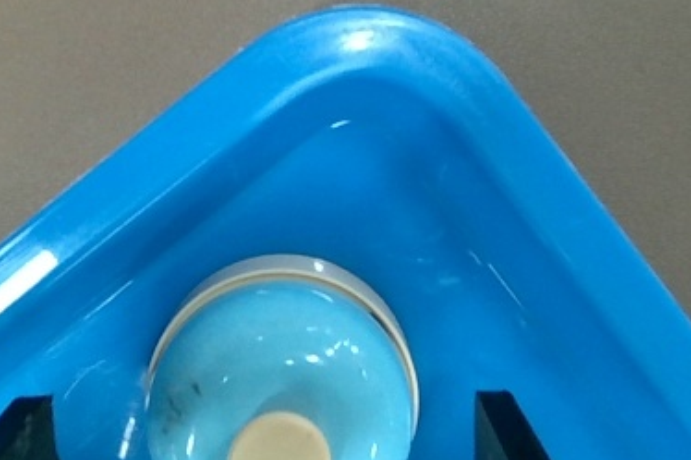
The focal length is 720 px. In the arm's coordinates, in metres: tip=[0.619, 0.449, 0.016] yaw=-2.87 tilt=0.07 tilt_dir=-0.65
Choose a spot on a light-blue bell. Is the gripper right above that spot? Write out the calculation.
Light-blue bell: pixel (279, 431)
Spot straight below the gripper: (263, 407)
Gap right in the picture ≈ 0.006 m
Gap up in the picture ≈ 0.008 m (measured in the arm's xy plane; from this camera angle, the point appears below the landing spot)
Picture right, in the arm's axes = (cos(yaw), sin(yaw)) = (cos(-2.87), sin(-2.87)) = (-0.963, -0.268)
Picture up, in the arm's axes = (-sin(yaw), cos(yaw)) = (0.268, -0.963)
Move = gap right × picture right + gap up × picture up = 0.006 × (-0.963, -0.268) + 0.008 × (0.268, -0.963) = (-0.004, -0.009) m
Target = tip + move = (0.619, 0.449) + (-0.004, -0.009) = (0.615, 0.440) m
Distance to move = √((-0.004)² + (-0.009)²) = 0.010 m
Lined up (within 0.02 m)? 0.010 < 0.02, so yes
